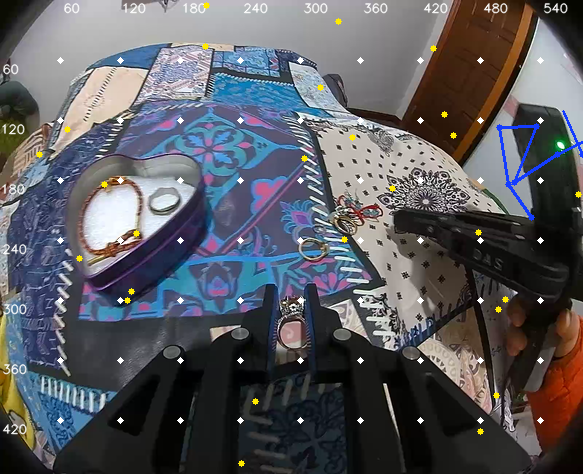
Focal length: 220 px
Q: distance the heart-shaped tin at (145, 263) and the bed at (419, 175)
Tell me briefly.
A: Best guess: 0.275 m.
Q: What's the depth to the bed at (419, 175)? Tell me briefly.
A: Around 0.229 m.
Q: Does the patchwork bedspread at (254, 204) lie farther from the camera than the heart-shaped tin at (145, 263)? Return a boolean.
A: True
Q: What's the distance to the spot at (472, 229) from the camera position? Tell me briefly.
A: Close to 0.106 m.
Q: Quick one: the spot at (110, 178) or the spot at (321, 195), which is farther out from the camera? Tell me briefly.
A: The spot at (321, 195) sits farther back.
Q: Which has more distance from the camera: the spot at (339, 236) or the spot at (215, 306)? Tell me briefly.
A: Farther: the spot at (339, 236)
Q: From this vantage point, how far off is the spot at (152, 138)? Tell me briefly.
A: 0.164 m.
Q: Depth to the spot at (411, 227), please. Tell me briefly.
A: About 0.159 m.
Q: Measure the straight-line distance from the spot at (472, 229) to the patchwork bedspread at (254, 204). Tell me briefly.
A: Roughly 0.154 m.
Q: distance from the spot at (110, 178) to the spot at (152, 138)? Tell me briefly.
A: Just about 0.069 m.
